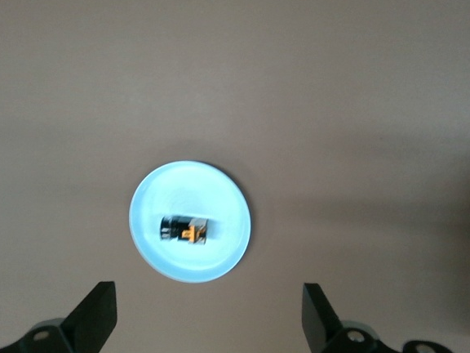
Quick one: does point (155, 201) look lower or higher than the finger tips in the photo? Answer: higher
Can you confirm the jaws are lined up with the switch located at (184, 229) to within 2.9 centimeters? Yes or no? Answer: no
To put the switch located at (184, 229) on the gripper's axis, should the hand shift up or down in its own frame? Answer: down
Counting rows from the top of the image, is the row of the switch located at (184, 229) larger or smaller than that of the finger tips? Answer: smaller
